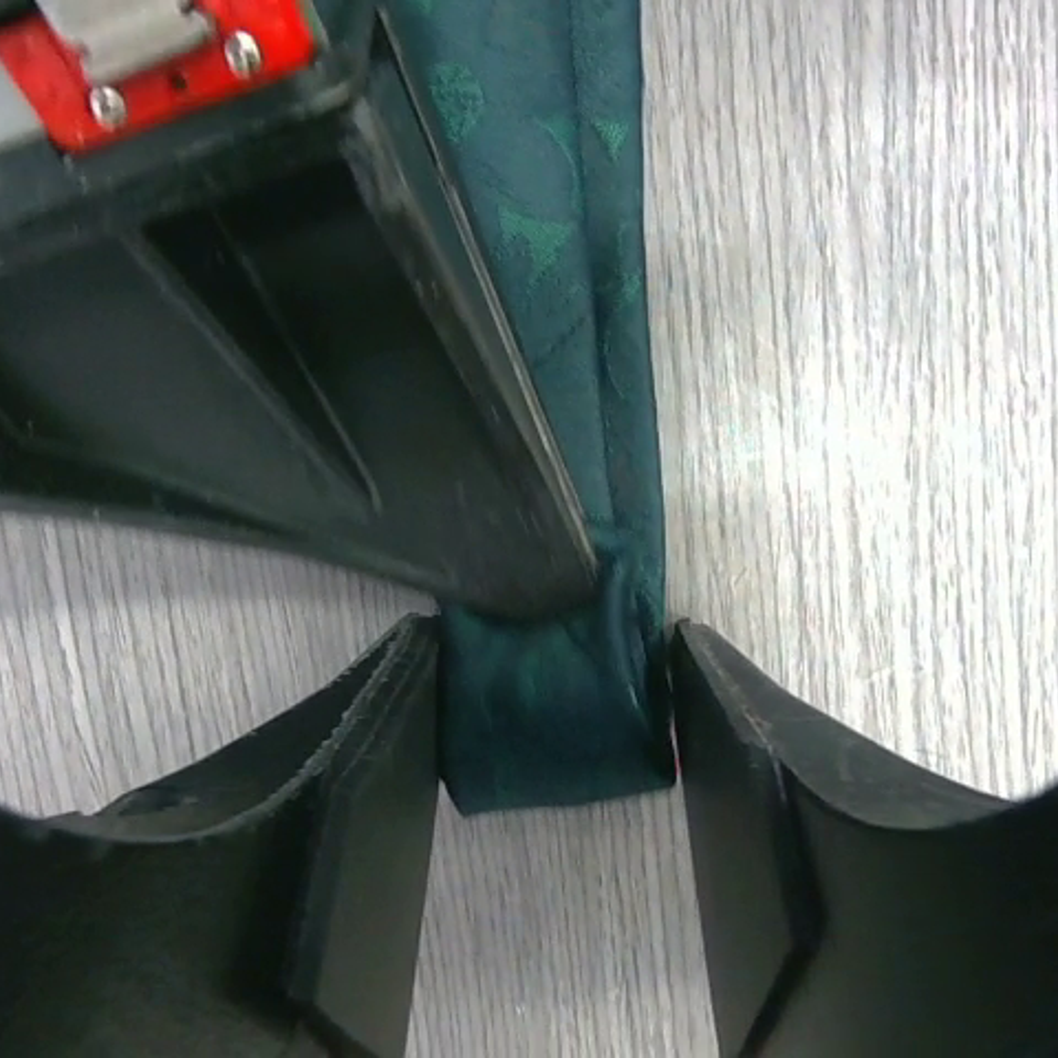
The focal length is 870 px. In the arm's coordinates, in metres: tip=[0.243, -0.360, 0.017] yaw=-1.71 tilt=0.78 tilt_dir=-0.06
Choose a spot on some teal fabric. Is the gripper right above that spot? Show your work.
Teal fabric: at (556, 715)
Where the gripper would land: (560, 639)
Offset right in the picture ≈ 0.001 m
Offset up in the picture ≈ -0.008 m
Picture right, in the arm's axes = (cos(yaw), sin(yaw)) = (cos(-1.71), sin(-1.71)) = (-0.139, -0.990)
Picture up, in the arm's axes = (-sin(yaw), cos(yaw)) = (0.990, -0.139)
Move = offset right × picture right + offset up × picture up = 0.001 × (-0.139, -0.990) + (-0.008) × (0.990, -0.139) = (-0.008, 0.000) m
New position = tip + move = (0.243, -0.360) + (-0.008, 0.000) = (0.235, -0.360) m
Distance to move = √((-0.008)² + 0.000²) = 0.008 m
Lined up (within 0.02 m)? 0.008 < 0.02, so yes
